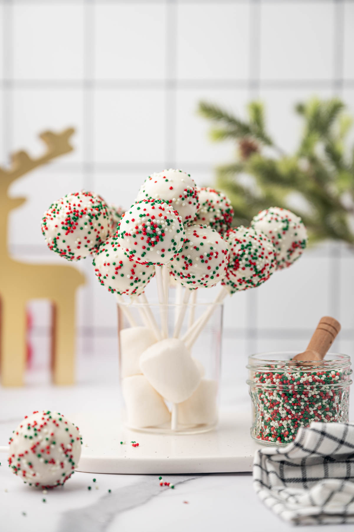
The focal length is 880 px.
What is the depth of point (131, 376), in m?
0.56
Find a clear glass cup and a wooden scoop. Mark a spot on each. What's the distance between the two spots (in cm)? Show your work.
Clear glass cup: at (169, 367), depth ≈ 53.4 cm
Wooden scoop: at (320, 340), depth ≈ 53.8 cm
Offset across the image ≈ 9.4 cm
Depth offset = 53.8 − 53.4 = 0.4 cm
Distance = √(offset across the image² + depth offset²) = √(9.4² + 0.4²) = 9.4 cm
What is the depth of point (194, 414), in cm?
56.0
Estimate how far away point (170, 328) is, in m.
0.56
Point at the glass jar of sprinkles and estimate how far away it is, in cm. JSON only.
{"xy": [296, 394], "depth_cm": 50.1}
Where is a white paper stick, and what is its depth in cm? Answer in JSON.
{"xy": [162, 302], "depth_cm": 56.2}
